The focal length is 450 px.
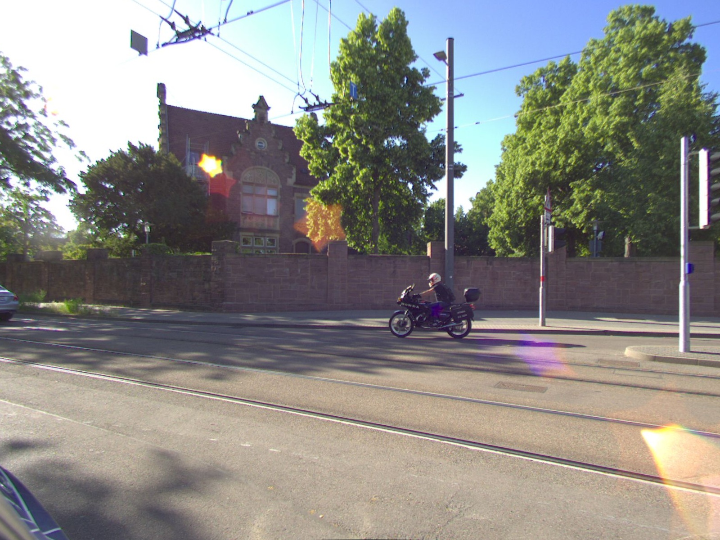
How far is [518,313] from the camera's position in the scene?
56.0ft

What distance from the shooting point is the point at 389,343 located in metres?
10.6

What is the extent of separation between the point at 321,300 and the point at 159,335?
6609mm

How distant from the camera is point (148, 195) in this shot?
27627 millimetres

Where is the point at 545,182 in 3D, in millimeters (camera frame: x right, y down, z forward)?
(13419, -6206, 32156)

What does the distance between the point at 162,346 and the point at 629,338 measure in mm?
11533

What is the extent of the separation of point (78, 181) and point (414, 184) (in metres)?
20.9

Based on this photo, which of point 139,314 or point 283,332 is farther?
point 139,314

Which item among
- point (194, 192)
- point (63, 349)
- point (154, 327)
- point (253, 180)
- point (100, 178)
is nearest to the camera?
point (63, 349)

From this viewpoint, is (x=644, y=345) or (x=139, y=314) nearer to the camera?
(x=644, y=345)

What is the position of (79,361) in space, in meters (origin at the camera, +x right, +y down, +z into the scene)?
(-5.06, 1.60, 8.26)

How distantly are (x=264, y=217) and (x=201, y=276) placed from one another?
24.1m

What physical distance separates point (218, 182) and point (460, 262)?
3241 centimetres

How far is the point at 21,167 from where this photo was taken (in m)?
23.9

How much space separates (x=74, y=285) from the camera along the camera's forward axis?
24001 mm

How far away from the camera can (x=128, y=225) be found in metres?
27.3

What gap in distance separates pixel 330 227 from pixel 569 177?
21441 millimetres

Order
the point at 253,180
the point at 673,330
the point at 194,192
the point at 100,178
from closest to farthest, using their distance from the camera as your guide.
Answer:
the point at 673,330 → the point at 100,178 → the point at 194,192 → the point at 253,180

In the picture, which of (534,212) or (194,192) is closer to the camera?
(194,192)

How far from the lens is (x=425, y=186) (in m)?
24.5

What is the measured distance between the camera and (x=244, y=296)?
1763cm

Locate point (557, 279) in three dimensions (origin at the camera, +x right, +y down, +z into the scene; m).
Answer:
(7.97, 0.36, 17.86)

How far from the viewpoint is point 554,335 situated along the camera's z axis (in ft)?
40.9
